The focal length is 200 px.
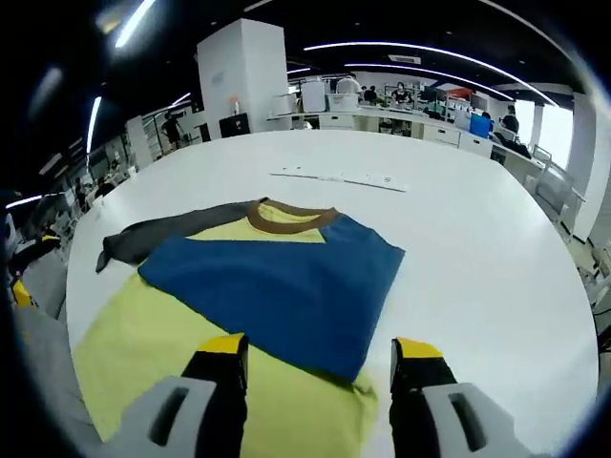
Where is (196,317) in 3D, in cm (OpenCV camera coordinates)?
(-11.6, 7.0, 16.3)

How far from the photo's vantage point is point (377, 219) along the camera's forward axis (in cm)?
26.6

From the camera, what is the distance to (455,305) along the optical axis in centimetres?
15.4

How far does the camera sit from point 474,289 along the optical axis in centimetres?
16.3

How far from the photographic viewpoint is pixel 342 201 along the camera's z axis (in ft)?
1.011

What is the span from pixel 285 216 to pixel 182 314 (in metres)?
0.181

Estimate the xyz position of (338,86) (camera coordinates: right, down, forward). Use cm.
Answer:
(47.7, -329.8, 319.1)

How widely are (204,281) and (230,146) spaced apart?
0.840m

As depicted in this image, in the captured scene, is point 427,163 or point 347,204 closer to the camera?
point 347,204

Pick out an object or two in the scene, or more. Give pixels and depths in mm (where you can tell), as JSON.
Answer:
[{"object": "shirt", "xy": [144, 352]}, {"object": "pale strip", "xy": [334, 178], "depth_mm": 377}, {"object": "table", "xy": [478, 248], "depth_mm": 205}]

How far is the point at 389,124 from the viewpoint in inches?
148.38

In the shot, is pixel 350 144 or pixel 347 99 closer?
pixel 350 144

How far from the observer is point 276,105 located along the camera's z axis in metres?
2.097

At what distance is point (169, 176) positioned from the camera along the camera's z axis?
61.5 cm

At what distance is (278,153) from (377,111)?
2.467 meters

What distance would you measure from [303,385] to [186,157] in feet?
3.756

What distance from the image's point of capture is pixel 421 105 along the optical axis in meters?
3.903

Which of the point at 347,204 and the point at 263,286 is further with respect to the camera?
the point at 347,204
